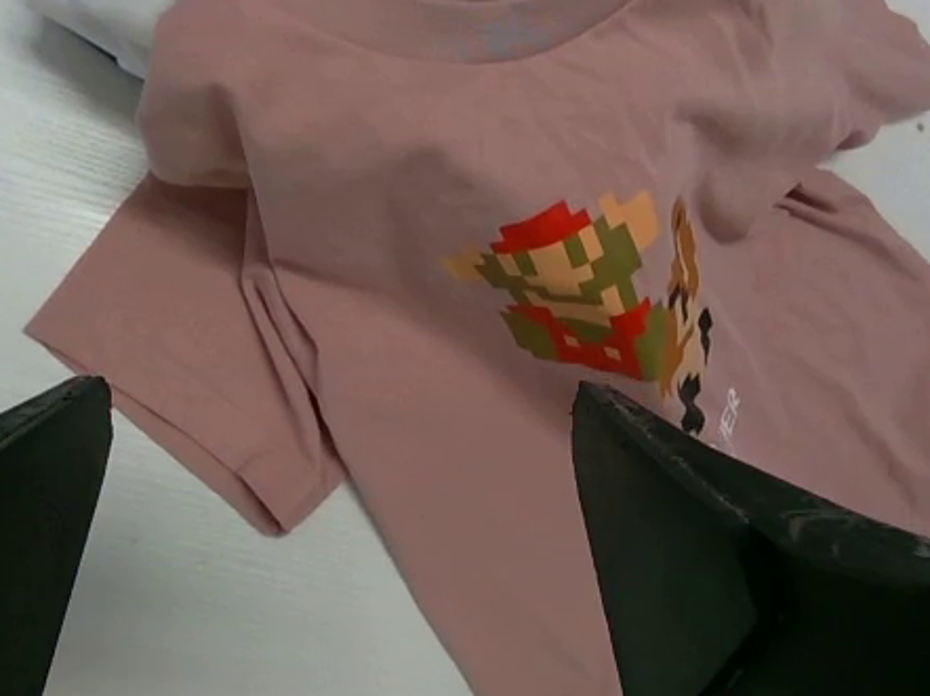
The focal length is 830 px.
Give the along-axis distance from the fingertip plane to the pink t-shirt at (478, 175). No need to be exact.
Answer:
15 centimeters along the approach axis.
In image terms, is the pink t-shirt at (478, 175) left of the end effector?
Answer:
No
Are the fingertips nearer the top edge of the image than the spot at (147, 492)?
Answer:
Yes.
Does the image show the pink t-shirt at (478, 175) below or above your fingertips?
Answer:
The pink t-shirt at (478, 175) appears above the fingertips in the image.
